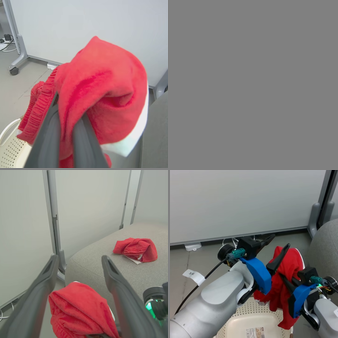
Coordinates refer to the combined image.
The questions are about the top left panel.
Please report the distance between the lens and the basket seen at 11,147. The basket seen at 11,147 sits 15.4in from the camera.
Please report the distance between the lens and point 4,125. Point 4,125 sits 20.5in from the camera.
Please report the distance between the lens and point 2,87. Point 2,87 sits 27.1in from the camera.
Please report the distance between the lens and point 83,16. Point 83,16 sits 22.3in from the camera.
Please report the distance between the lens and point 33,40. Point 33,40 sits 29.4in from the camera.
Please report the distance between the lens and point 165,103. Point 165,103 sits 15.7in from the camera.
